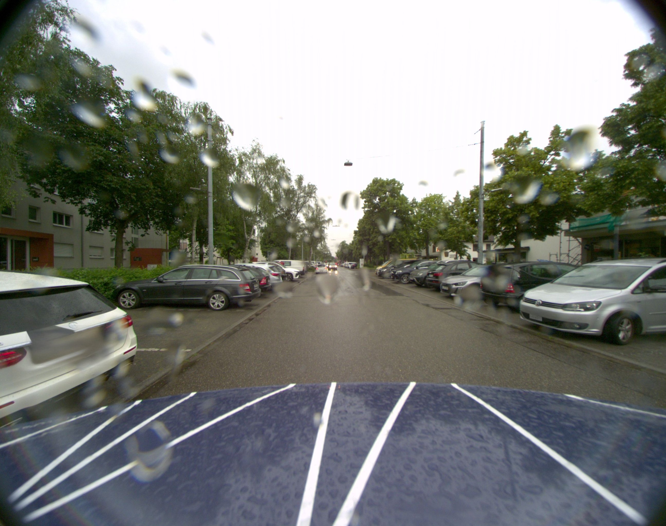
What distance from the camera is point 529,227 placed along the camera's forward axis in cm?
1945

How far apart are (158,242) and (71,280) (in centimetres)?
3130

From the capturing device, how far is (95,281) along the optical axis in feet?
25.2

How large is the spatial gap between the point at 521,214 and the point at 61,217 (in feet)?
125

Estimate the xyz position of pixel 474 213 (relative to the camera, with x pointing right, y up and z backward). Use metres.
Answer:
(11.51, 4.25, -19.22)

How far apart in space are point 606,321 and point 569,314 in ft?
1.62

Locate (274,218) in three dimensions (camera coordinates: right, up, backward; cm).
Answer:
(-814, 642, -3183)

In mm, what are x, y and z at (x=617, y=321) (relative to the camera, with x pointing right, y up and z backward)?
(5374, -1055, -4434)

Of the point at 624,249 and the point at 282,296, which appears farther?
the point at 624,249

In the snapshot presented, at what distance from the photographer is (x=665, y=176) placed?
32.7ft

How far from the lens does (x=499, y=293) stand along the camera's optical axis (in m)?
7.58

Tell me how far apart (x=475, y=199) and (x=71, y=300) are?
2365 centimetres

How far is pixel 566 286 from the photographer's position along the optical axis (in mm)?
5962

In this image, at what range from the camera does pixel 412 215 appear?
35.5 m

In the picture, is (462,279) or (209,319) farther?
(462,279)

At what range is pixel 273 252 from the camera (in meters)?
72.0

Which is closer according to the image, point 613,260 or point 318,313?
point 318,313

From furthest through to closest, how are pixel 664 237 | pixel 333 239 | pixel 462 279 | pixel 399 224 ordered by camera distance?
pixel 333 239, pixel 399 224, pixel 664 237, pixel 462 279

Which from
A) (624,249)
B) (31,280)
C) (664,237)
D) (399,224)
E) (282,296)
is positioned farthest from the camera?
(399,224)

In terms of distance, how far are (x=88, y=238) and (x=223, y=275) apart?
86.1ft

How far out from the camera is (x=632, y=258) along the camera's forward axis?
1607cm

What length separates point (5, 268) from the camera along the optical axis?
49.3 feet

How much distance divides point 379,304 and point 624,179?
448 inches
